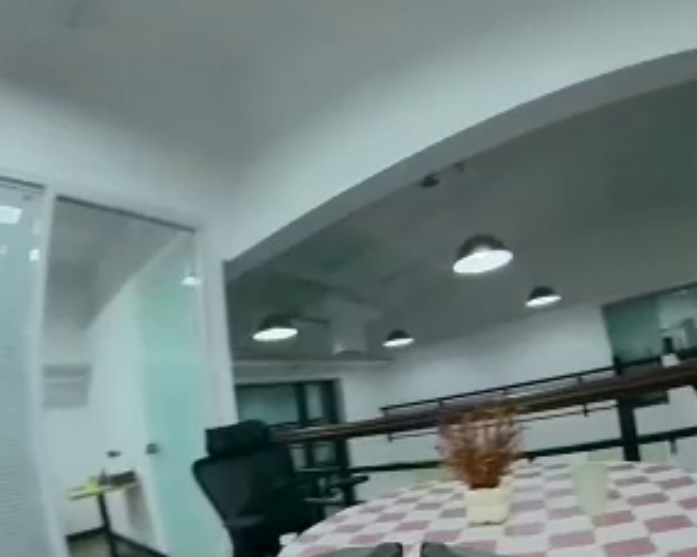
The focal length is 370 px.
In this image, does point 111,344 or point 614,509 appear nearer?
point 614,509

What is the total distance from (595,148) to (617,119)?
1.441ft

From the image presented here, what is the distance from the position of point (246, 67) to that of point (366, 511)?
2.764m

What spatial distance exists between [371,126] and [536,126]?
82.1 cm

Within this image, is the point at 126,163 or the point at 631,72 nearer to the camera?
the point at 631,72

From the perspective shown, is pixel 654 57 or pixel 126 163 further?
pixel 126 163

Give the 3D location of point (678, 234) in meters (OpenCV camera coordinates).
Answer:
(4.647, -0.884, 4.159)

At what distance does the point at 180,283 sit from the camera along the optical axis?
2.452 metres

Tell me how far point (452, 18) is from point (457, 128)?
0.706 meters

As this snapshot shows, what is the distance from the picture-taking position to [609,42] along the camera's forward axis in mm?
1227

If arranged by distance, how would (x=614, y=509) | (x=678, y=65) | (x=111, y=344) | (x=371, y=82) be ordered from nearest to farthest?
(x=614, y=509)
(x=678, y=65)
(x=371, y=82)
(x=111, y=344)

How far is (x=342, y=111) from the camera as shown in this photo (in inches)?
83.35

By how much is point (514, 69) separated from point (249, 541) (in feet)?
7.242

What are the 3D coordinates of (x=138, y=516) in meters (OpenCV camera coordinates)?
(-1.992, 2.010, 2.766)

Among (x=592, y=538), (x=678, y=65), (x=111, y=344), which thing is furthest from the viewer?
(x=111, y=344)

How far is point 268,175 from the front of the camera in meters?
2.441

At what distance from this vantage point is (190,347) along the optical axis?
7.466ft

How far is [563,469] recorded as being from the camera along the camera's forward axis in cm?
88.5

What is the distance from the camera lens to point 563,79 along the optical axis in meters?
1.330

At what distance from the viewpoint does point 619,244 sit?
465.0cm

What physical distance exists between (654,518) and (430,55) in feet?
6.831

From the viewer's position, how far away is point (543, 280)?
524.0 cm

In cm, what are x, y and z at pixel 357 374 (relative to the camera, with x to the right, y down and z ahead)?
(13.1, 173.6, 663.7)
